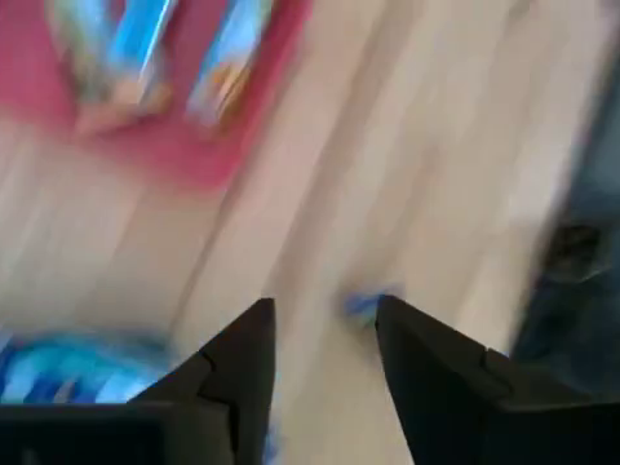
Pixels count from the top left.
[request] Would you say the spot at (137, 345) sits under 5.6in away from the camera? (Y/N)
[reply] N
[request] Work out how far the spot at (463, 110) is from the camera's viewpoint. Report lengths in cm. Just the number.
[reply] 32.0
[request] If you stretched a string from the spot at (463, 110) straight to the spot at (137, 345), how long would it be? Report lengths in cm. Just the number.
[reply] 28.3
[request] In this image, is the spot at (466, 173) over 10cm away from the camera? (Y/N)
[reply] Y
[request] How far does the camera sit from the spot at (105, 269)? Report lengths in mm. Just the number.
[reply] 249
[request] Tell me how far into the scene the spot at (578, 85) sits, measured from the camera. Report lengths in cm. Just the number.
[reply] 34.9
